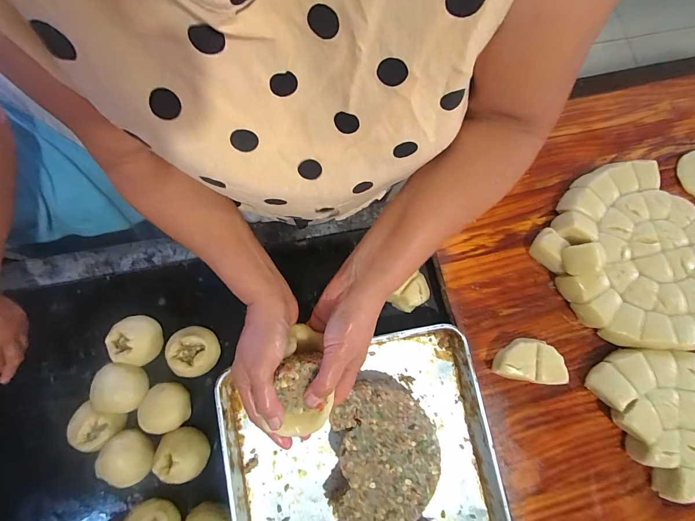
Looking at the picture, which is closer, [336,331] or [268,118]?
[268,118]

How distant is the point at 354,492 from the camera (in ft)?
1.600

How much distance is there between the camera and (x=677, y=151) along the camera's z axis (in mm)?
624

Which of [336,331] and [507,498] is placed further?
[507,498]

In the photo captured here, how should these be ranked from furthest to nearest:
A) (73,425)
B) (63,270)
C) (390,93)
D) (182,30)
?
(63,270) → (73,425) → (390,93) → (182,30)

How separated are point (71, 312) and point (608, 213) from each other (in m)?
0.941

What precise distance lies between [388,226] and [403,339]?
0.308 metres

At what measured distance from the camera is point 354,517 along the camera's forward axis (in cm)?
48.5

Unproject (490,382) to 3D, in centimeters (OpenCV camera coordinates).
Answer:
(23.4, 19.9, 53.6)

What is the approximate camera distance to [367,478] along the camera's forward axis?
49.0cm

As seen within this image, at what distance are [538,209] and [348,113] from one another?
1.554ft

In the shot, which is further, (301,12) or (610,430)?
(610,430)

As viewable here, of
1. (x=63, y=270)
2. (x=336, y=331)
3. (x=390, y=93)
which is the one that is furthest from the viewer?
(x=63, y=270)

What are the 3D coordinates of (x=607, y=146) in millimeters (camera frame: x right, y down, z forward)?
(495, -218, 628)

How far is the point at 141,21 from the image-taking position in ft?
0.562

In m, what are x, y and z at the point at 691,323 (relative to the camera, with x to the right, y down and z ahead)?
(0.553, 0.101, 0.529)

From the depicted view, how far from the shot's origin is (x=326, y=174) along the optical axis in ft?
0.906

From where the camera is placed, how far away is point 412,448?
1.630 feet

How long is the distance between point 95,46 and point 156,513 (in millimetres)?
597

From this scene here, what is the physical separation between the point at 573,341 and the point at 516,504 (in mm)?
272

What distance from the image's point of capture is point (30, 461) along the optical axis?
0.519m

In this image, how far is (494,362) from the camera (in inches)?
20.67

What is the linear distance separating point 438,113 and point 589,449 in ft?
1.984
